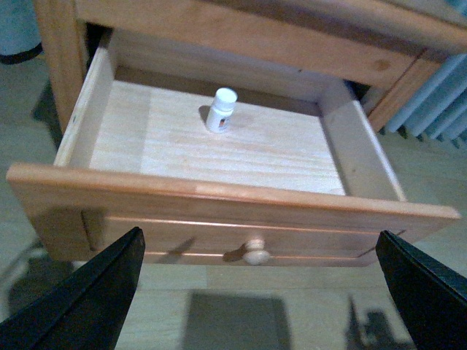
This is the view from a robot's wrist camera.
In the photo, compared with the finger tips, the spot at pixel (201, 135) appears higher.
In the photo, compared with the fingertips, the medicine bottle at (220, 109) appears higher.
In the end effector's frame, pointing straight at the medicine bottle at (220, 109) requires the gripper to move down.
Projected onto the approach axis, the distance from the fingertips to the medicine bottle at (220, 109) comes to 11.5 inches.
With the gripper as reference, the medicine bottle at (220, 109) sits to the left.
